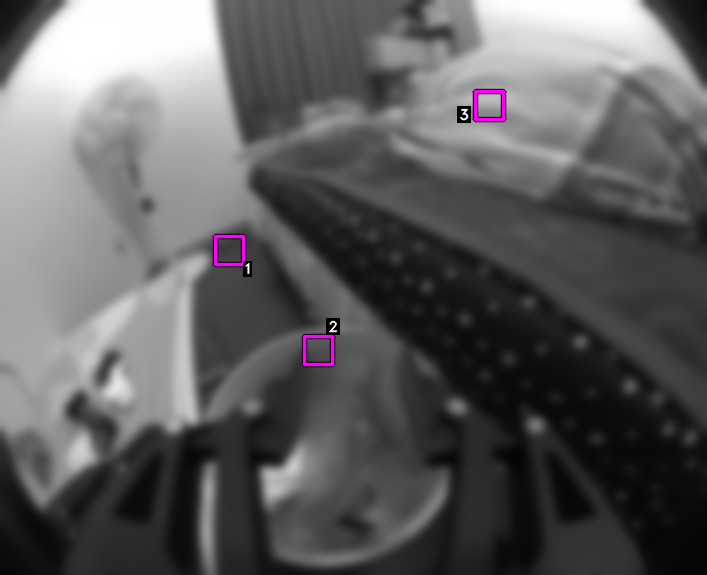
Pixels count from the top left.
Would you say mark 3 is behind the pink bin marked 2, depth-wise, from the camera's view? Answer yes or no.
No.
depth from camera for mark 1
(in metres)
~1.445 metres.
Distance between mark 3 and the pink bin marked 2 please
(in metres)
~0.340 metres.
